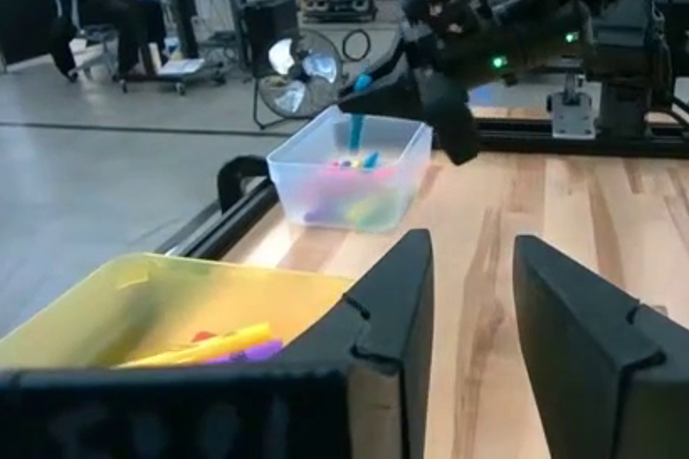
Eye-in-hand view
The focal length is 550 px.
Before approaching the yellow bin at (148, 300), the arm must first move 19.8 centimetres left and 15.6 centimetres down.
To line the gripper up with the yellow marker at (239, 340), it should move 12.2 centimetres left and 15.3 centimetres down.
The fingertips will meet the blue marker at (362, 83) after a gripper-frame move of 6.7 centimetres left, 3.9 centimetres down and 35.4 centimetres forward.
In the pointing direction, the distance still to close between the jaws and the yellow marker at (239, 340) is 16.7 centimetres.
